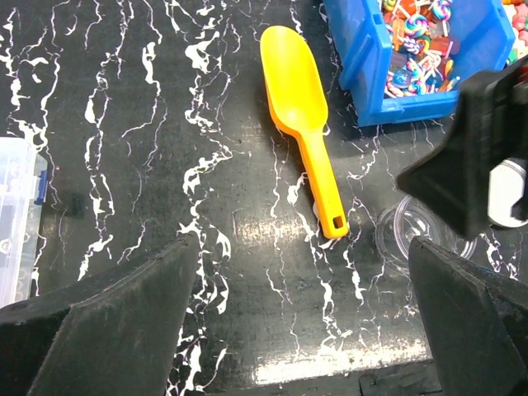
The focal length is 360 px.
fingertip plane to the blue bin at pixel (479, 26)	31cm.
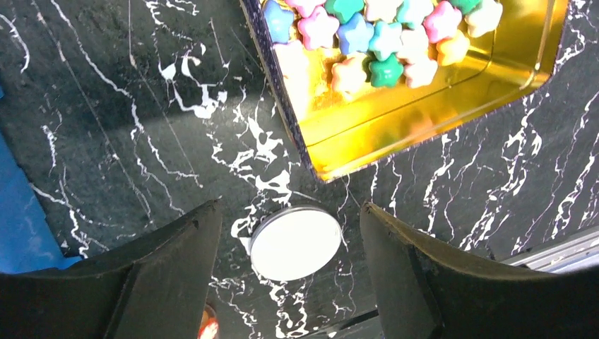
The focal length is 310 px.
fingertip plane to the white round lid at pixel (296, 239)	5cm.
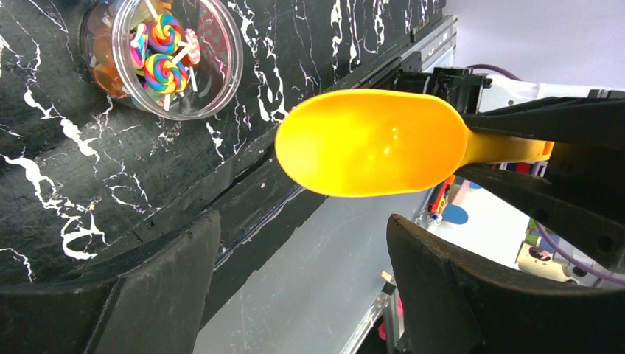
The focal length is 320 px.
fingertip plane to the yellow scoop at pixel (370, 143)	6cm.
